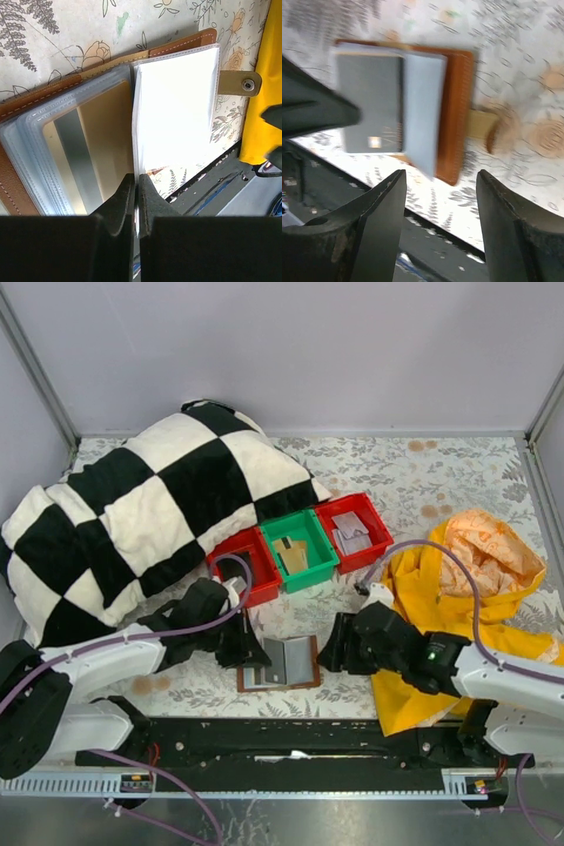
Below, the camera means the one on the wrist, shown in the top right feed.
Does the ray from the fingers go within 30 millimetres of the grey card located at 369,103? no
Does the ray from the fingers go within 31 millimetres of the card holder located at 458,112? yes
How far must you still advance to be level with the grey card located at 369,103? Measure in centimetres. 8.7 centimetres
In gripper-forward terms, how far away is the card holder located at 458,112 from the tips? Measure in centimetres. 6.0 centimetres
